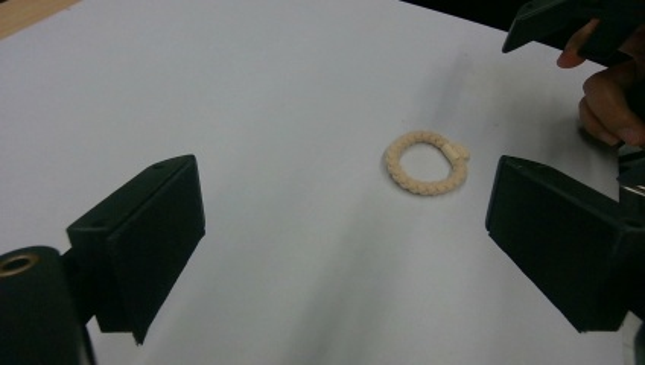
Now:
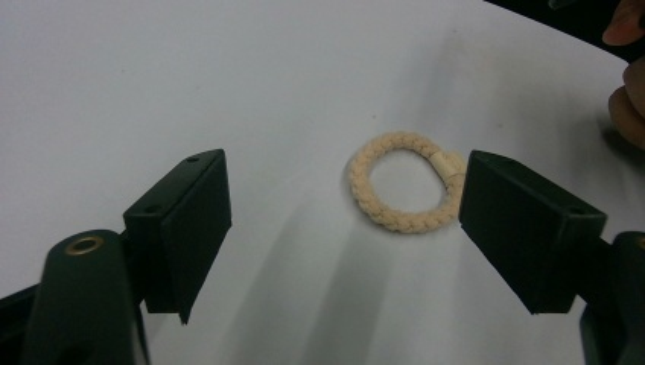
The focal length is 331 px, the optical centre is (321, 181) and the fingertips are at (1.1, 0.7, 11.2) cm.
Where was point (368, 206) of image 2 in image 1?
[399, 177]
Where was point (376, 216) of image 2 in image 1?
[404, 184]
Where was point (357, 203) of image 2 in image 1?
[391, 176]
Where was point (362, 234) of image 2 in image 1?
[394, 195]
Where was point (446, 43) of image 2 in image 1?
[457, 64]
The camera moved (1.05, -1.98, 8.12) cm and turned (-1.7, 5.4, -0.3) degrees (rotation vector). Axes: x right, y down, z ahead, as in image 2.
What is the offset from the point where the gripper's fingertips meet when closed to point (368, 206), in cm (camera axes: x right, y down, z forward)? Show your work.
Match in image 1: (399, 177)
Lens distortion: small
Corrected for the turn = (399, 177) rotated by (1.7, -5.4, 0.3) degrees = (367, 168)
Parallax in y = 168 - 206 = -38 px
Pixels from centre = 168 - 181 = -13 px
Depth = (focal length · move down - pixels from centre · move ahead) / parallax = (331 · (-1.98) - (-13) · 8.12) / (-38) = (-655.38 - (-105.56)) / (-38) = -549.82 / (-38) = 14.5 cm
Right of the camera = (x - centre x) · depth / focal length = (368 - 321) · 14.5 / 331 = 2.1 cm
Down from the camera = (y - centre y) · depth / focal length = (206 - 181) · 14.5 / 331 = 1.1 cm
From the fingertips = (right, down, depth) - fingertips = (2.1, 1.1, 14.5) - (1.1, 0.7, 11.2) = (1.0, 0.4, 3.3) cm
Between the fingers? no
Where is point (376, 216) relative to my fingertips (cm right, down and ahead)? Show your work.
Match in image 1: (404, 184)
Lens distortion: small
Corrected for the turn = (404, 184) rotated by (1.7, -5.4, 0.3) degrees = (372, 175)
Parallax in y = 175 - 216 = -41 px
Pixels from centre = 175 - 181 = -6 px
Depth = (focal length · move down - pixels from centre · move ahead) / parallax = (331 · (-1.98) - (-6) · 8.12) / (-41) = (-655.38 - (-48.72)) / (-41) = -606.66 / (-41) = 14.8 cm
Right of the camera = (x - centre x) · depth / focal length = (376 - 321) · 14.8 / 331 = 2.5 cm
Down from the camera = (y - centre y) · depth / focal length = (216 - 181) · 14.8 / 331 = 1.6 cm
From the fingertips = (right, down, depth) - fingertips = (2.5, 1.6, 14.8) - (1.1, 0.7, 11.2) = (1.4, 0.9, 3.6) cm
Between the fingers? no
